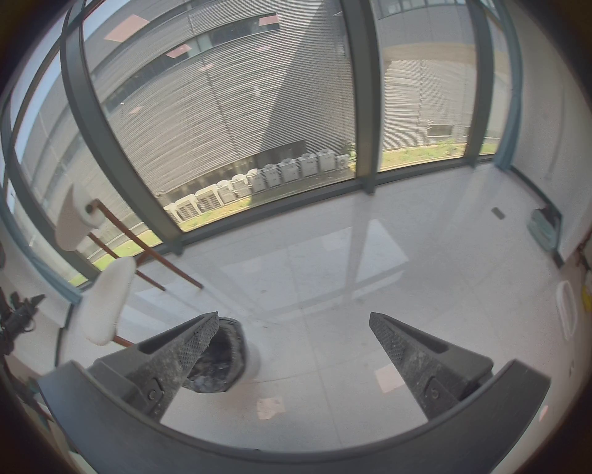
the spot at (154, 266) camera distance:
104.5 cm
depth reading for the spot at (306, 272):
77.2 cm
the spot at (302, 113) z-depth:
69.8 cm
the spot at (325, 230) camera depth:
91.2 cm
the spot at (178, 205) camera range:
94.2 cm
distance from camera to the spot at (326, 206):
104.2 cm
